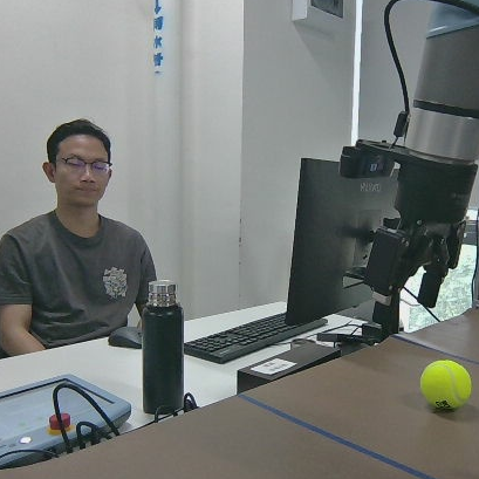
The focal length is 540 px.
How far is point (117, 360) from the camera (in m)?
1.194
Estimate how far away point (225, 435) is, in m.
0.654
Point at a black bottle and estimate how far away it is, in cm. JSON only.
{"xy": [162, 315], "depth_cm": 91.6}
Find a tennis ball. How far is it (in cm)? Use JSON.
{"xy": [445, 380], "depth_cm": 73.8}
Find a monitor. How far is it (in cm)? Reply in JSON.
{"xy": [341, 210], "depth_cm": 111.3}
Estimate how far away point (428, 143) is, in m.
0.491
